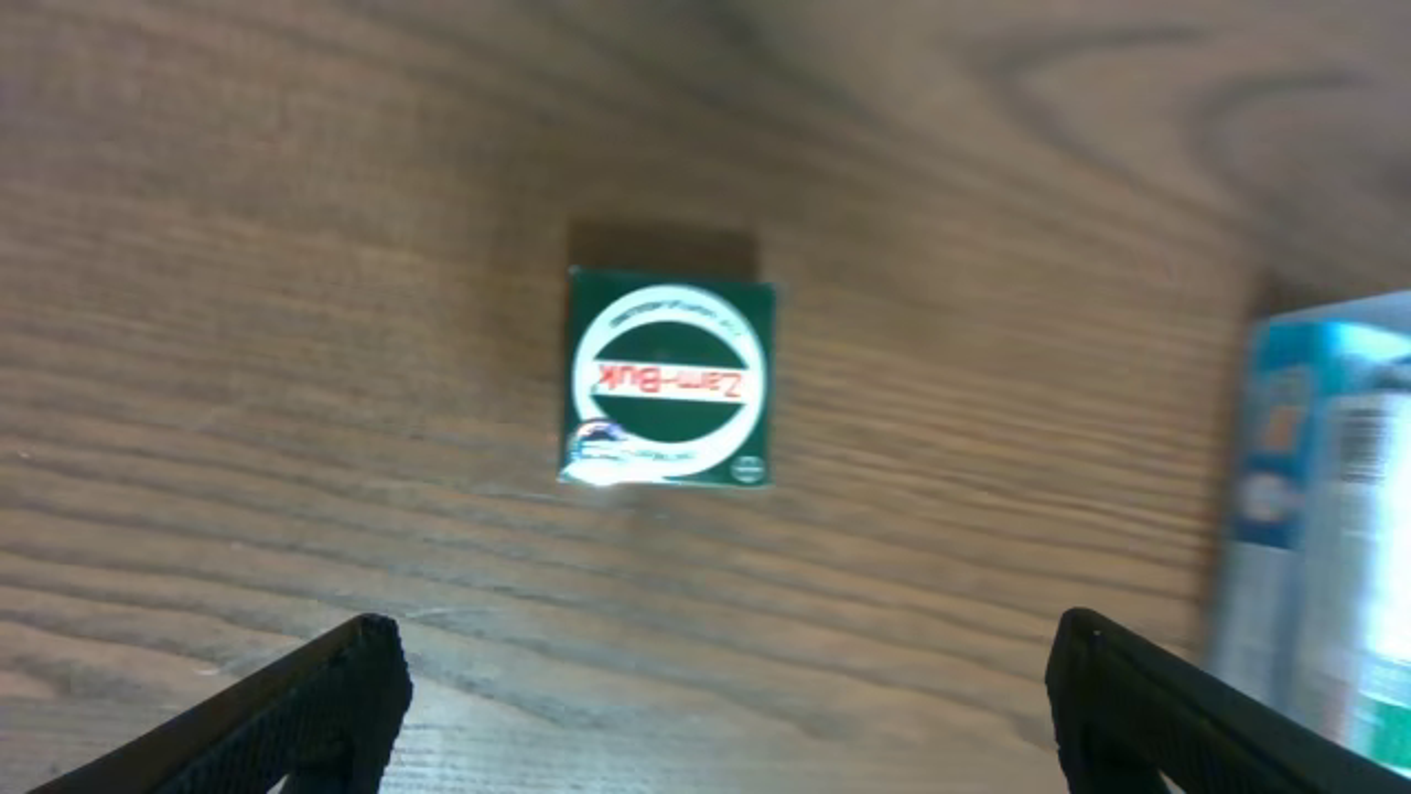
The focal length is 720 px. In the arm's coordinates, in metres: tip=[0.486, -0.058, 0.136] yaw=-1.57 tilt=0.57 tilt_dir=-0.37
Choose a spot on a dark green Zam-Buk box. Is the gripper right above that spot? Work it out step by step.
Dark green Zam-Buk box: at (669, 400)
Spot straight below the gripper: (607, 530)
Error right in the image ~ 0.014 m
Error up in the image ~ 0.041 m
Image right, in the arm's axes = (cos(yaw), sin(yaw)) = (cos(-1.57), sin(-1.57)) = (0.001, -1.000)
Image up, in the arm's axes = (-sin(yaw), cos(yaw)) = (1.000, 0.001)
Move = error right * image right + error up * image up = 0.014 * (0.001, -1.000) + 0.041 * (1.000, 0.001) = (0.041, -0.014) m
Goal = tip + move = (0.486, -0.058) + (0.041, -0.014) = (0.527, -0.072) m
Distance to move = sqrt(0.041**2 + (-0.014)**2) = 0.043 m
Lined up (within 0.02 m)? 0.043 >= 0.02, so no
